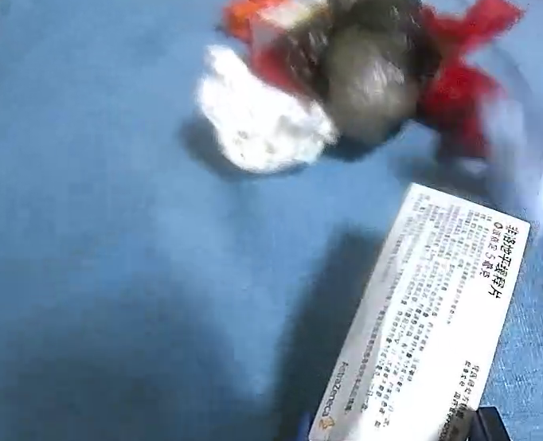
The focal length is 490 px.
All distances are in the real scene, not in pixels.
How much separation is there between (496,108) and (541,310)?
10.0 cm

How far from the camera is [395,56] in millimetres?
226

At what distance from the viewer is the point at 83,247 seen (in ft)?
0.73

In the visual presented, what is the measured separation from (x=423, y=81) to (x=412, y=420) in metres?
0.18

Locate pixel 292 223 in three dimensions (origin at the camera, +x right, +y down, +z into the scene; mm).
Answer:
(10, 1, 223)

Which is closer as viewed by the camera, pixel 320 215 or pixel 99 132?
pixel 320 215

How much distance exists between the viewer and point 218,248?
21.5cm

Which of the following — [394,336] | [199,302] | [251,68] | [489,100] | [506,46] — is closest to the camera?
[394,336]

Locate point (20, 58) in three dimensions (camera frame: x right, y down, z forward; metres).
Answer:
(-0.234, -0.151, 0.386)

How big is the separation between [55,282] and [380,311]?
0.504 feet

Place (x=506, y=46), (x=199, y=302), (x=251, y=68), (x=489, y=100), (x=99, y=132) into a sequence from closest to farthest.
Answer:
(x=199, y=302), (x=489, y=100), (x=251, y=68), (x=99, y=132), (x=506, y=46)

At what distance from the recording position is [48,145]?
0.931 ft

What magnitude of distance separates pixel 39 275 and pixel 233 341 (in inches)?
4.07

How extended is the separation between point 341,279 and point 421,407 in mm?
95

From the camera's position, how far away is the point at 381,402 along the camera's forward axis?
10.5 centimetres

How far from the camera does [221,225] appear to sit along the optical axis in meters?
0.23

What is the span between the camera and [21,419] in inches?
6.53

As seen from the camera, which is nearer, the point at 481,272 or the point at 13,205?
the point at 481,272

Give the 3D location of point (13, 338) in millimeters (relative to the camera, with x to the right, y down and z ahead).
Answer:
(-117, 46, 191)

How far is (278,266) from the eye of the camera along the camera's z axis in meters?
0.21

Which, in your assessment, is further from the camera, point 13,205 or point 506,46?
point 506,46

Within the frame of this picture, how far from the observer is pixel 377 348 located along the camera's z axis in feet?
0.38

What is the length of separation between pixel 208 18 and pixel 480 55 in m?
0.23
